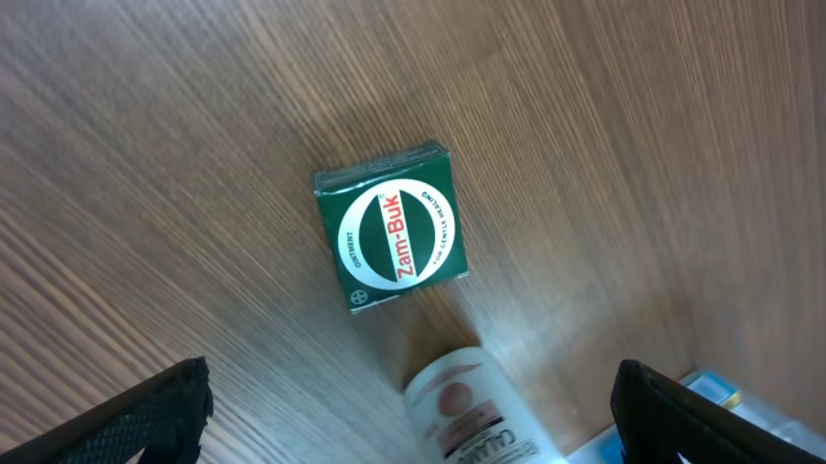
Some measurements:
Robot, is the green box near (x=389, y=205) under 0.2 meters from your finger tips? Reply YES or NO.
YES

